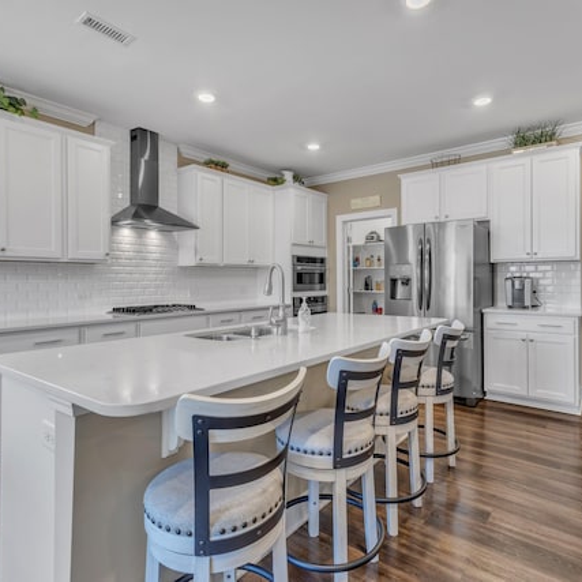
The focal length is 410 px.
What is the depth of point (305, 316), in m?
2.635
